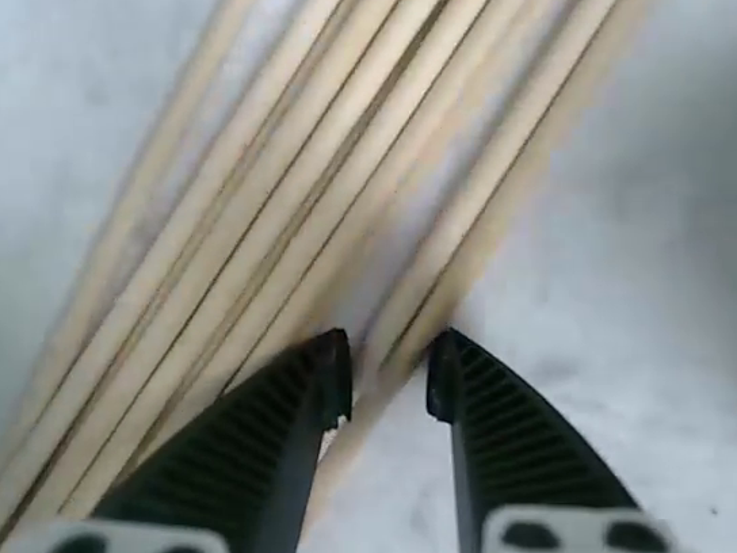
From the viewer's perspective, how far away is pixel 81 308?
0.143 m

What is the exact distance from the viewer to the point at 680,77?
0.407ft

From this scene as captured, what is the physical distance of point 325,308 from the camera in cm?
14.1

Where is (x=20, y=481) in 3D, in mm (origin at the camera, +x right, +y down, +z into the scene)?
(-83, 49, 150)

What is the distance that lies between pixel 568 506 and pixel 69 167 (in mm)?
122

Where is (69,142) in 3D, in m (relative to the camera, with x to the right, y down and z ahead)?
(-0.067, -0.030, 0.138)

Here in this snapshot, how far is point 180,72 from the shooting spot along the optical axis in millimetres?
132

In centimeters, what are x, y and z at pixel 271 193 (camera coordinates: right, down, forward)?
(-2.1, -1.8, 13.5)

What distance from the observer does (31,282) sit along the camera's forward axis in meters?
0.144

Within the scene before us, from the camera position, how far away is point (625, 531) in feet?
0.261

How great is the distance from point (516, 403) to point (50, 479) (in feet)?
0.372

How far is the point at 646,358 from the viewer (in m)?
0.135

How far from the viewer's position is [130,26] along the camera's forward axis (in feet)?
0.426

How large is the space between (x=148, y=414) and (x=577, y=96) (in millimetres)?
119

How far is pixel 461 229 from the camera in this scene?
0.437ft

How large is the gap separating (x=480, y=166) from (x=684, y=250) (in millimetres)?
45

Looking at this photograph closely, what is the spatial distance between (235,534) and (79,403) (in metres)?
0.080

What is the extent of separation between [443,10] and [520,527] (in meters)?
0.099
